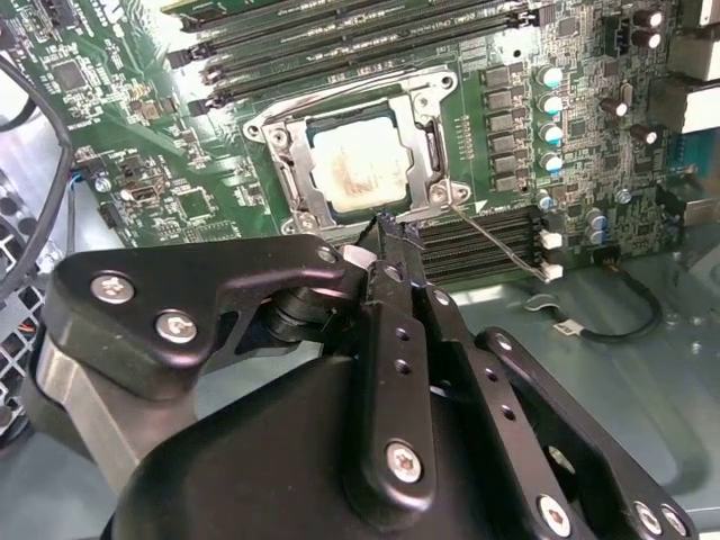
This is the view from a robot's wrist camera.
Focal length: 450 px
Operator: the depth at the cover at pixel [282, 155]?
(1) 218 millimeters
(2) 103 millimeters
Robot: 1
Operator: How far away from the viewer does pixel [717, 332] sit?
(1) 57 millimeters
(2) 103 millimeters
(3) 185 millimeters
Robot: 3
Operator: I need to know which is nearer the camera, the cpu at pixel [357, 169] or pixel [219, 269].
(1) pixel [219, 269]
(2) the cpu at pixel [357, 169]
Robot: 1
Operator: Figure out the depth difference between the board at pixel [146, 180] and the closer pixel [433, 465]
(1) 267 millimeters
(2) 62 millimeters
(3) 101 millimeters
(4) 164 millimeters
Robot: 4
